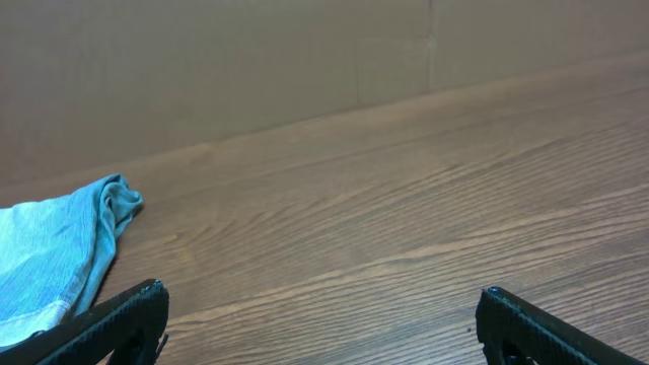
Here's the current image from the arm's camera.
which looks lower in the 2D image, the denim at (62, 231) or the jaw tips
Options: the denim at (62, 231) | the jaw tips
the jaw tips
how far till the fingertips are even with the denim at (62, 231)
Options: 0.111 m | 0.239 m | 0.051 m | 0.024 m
0.239 m
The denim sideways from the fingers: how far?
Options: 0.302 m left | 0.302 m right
0.302 m left
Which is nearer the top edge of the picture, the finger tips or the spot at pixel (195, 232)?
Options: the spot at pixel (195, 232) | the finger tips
the spot at pixel (195, 232)
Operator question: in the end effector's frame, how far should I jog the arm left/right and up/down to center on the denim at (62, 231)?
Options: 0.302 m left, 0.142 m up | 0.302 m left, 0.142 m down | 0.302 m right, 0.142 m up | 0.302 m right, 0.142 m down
0.302 m left, 0.142 m down
